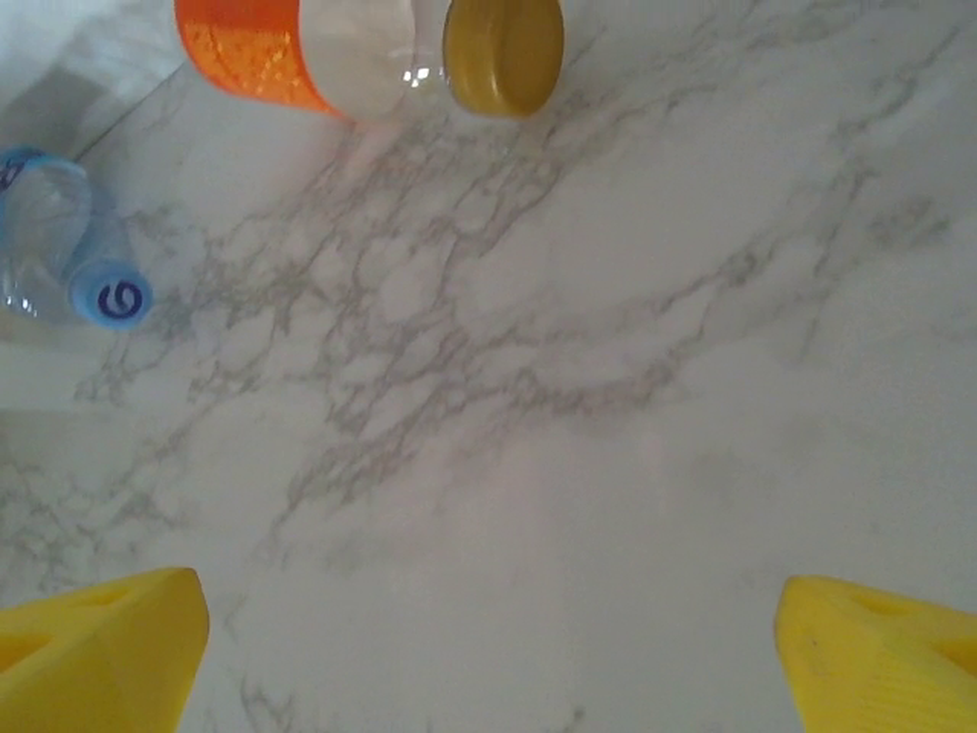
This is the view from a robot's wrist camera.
Does a push to the left in the image carry the blue cap at x=110, y=290 away from or toward the bottle at x=354, y=60?

away from

If you pan a magnifier downward starting at the photo's top edge, which of the blue cap at x=110, y=290 or the bottle at x=354, y=60 does it pass over first?

the bottle

If the image centre were the origin and the x-axis pointed right, would the blue cap at x=110, y=290's x value be positive or negative?

negative

If paint floods the photo upward from the bottom, does the bottle at x=354, y=60 stay clear of it longer than the blue cap at x=110, y=290?

yes

